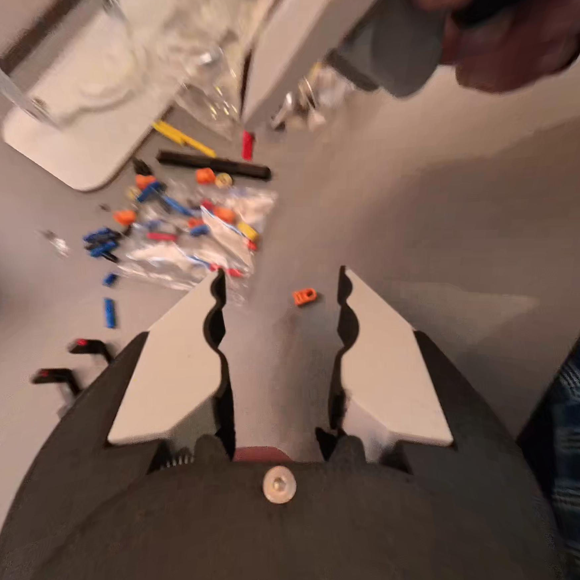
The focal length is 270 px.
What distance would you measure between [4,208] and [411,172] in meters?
0.365

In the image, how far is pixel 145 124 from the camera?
247 millimetres

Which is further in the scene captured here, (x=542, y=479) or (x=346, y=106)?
(x=346, y=106)

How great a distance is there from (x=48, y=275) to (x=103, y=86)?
0.188 meters

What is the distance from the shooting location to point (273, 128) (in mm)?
226

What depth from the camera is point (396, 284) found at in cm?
17.6

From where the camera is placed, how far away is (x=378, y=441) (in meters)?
0.062

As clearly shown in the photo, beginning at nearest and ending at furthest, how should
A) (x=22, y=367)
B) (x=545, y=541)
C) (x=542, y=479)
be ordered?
(x=545, y=541)
(x=542, y=479)
(x=22, y=367)

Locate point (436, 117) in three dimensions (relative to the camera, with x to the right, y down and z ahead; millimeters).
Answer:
(107, -126, 206)

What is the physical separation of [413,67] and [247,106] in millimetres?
65

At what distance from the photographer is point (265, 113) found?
10.1cm

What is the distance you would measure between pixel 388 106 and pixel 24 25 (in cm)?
45.9

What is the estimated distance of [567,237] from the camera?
0.551 feet

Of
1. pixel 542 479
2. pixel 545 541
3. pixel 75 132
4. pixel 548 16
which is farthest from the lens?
pixel 75 132

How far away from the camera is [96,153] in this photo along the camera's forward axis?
9.76 inches

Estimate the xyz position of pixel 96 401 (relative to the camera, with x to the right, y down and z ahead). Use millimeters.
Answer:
(-49, 29, 65)

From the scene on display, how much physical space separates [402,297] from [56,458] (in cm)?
17.3

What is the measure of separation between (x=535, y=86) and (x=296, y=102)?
16.9 centimetres

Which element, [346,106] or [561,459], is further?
[346,106]

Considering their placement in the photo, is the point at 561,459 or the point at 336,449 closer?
the point at 336,449

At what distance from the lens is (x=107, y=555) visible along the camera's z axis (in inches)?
1.53

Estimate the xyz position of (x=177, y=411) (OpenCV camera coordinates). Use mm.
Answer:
(-28, 30, 64)

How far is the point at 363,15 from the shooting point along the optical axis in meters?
0.089
